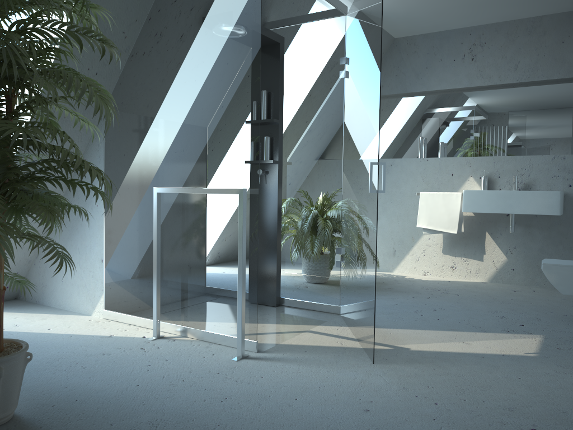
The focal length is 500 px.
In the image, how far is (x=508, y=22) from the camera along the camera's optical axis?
4.69 meters

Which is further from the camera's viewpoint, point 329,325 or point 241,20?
point 329,325

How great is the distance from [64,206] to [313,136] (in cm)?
209

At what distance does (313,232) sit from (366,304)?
1021 millimetres

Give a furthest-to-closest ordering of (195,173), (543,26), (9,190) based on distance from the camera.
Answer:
(543,26), (195,173), (9,190)

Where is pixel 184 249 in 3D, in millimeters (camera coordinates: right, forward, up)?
(-589, 2861, -198)

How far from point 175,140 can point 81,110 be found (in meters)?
0.70

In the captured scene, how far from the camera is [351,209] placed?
3103mm

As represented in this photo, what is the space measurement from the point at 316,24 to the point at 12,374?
2.83 meters

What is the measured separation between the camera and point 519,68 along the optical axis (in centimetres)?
466

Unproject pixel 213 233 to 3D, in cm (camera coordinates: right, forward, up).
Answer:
(-40, 274, -10)

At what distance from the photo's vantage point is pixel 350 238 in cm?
313

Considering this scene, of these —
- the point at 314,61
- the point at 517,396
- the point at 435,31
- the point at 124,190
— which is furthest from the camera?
the point at 435,31

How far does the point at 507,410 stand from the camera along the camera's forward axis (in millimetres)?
1957

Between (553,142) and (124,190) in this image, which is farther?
(553,142)

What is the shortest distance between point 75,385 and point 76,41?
1.42 m

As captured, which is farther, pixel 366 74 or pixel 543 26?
pixel 543 26

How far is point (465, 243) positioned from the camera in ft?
16.3

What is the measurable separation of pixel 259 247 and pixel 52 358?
165 cm

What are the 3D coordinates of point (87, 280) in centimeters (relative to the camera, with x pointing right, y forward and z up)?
(-134, 333, -44)

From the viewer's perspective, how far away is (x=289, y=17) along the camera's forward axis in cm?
361

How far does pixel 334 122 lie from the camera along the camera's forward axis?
3.44 metres

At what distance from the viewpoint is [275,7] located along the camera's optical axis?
3694mm
